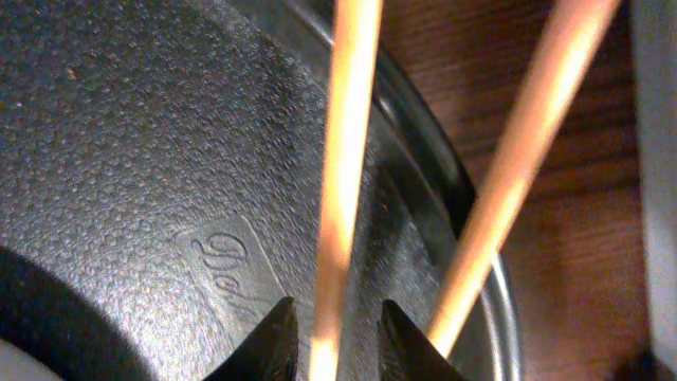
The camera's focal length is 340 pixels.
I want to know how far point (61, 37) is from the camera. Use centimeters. 8.9
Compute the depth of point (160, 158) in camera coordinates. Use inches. 3.9
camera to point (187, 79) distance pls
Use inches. 3.6
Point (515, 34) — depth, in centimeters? 8.7
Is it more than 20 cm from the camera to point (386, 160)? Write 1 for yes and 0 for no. 0
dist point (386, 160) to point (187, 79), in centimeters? 5.7
